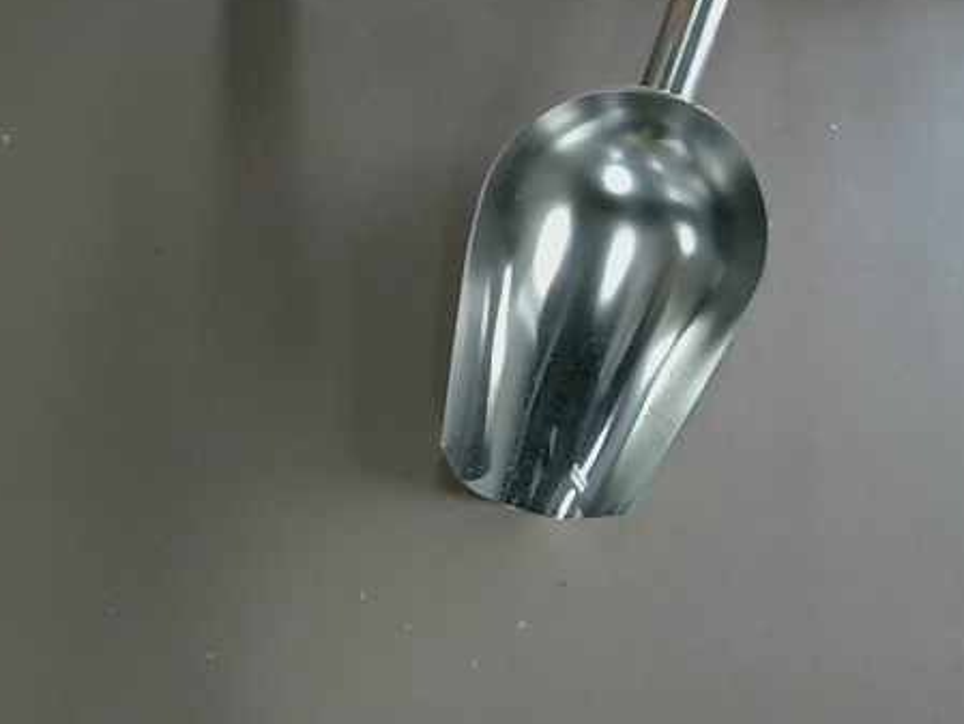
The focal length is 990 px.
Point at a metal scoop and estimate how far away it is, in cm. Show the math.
Pixel: (608, 310)
Opposite edges: (515, 136), (763, 198)
Apparent size = sqrt((763 - 515)^2 + (198 - 136)^2) = 256 px
Real size ≈ 8.4 cm
Depth = focal length * real size / apparent size = 990 * 8.4 / 256 = 32.5 cm
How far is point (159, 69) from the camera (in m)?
0.35
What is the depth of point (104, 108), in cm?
34.9
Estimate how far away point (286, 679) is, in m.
0.34
